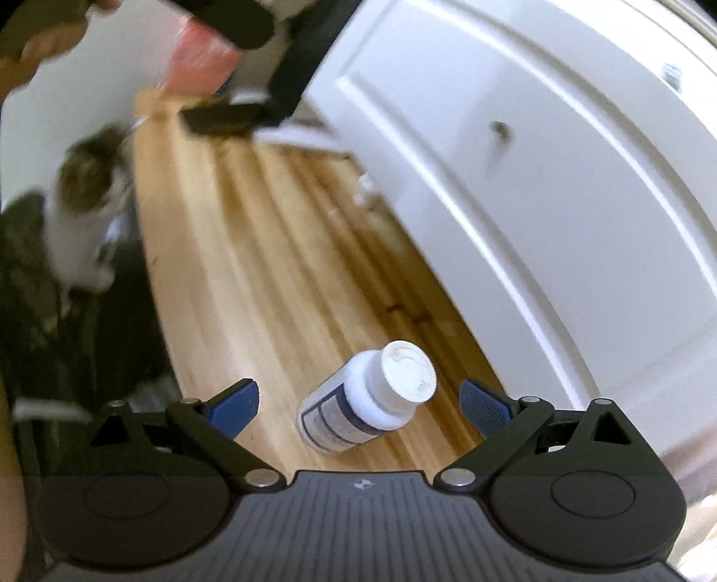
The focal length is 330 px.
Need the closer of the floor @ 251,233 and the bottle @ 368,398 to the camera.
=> the bottle
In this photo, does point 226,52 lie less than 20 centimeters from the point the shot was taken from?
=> no
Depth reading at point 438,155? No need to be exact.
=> 19 centimeters
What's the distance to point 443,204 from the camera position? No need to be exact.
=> 19 centimeters
